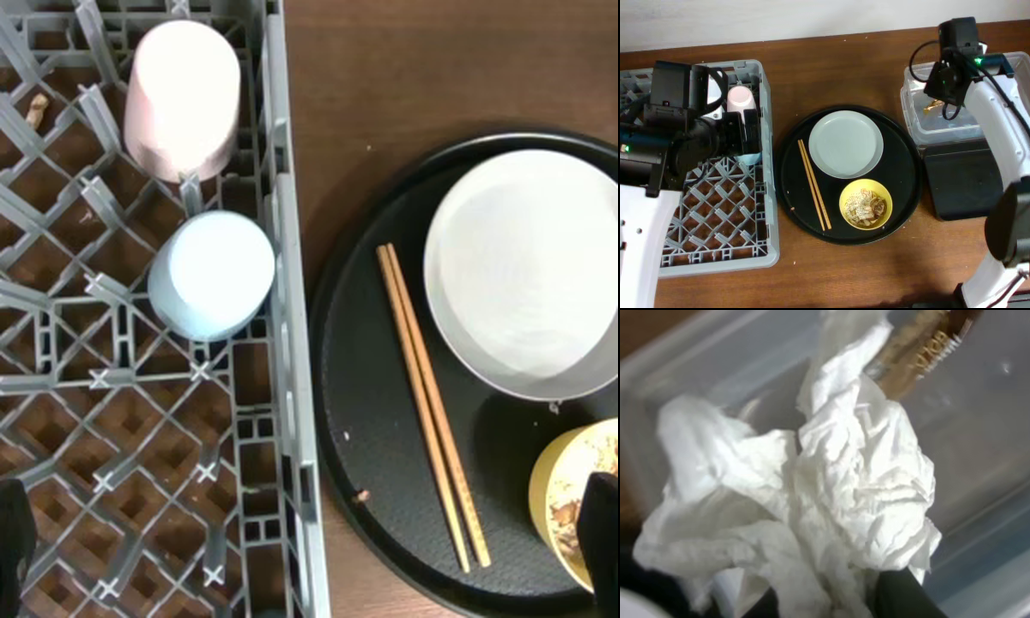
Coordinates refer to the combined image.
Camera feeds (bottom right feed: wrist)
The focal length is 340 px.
For the gold-brown wrapper located at <927, 332>, what's the left/right correction for the gripper?
Answer: right 0.058 meters
Figure out the distance from the fingertips to the crumpled white paper napkin located at <817, 491>.
Answer: ~0.019 meters
How far past the fingertips, in the pointing direction, is the gold-brown wrapper located at <927, 332>?
Answer: ~0.182 meters
